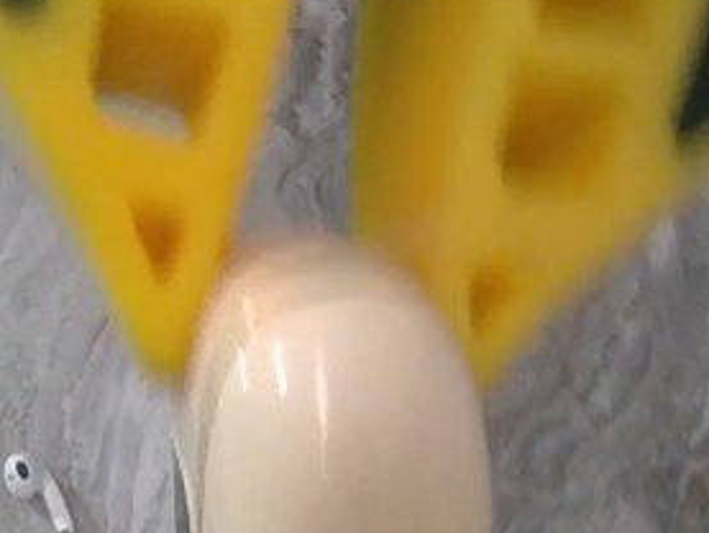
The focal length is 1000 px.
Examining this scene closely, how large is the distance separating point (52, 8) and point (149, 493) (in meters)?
0.298

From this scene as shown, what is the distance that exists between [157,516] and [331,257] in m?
0.291

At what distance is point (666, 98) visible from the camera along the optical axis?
0.296 ft

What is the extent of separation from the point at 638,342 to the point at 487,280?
0.391 m

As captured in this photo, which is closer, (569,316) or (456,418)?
(456,418)

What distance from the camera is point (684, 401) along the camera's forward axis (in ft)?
1.503

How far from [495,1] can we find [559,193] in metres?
0.017

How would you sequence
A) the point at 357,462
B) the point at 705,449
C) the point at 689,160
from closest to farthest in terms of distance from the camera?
the point at 357,462 → the point at 689,160 → the point at 705,449

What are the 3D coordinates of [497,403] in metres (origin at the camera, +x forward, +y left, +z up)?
(0.422, -0.059, -0.057)

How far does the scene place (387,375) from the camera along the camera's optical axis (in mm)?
71

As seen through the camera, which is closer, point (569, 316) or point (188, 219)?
point (188, 219)

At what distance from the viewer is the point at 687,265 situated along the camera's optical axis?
495 mm

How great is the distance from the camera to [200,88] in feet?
0.270

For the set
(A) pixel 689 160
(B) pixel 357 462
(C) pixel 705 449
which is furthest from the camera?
(C) pixel 705 449

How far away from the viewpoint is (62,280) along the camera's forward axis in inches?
14.68

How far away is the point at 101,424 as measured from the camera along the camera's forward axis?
13.95 inches

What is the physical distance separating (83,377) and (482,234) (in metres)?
0.296

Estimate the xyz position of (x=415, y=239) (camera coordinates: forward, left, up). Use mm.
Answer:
(92, -5, 2)

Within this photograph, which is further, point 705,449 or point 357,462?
point 705,449

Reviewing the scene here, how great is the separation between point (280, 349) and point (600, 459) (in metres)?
0.379

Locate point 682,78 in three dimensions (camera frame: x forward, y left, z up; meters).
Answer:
(0.090, -0.028, 0.016)

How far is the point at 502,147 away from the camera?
0.315ft

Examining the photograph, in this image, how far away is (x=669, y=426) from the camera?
1.474ft
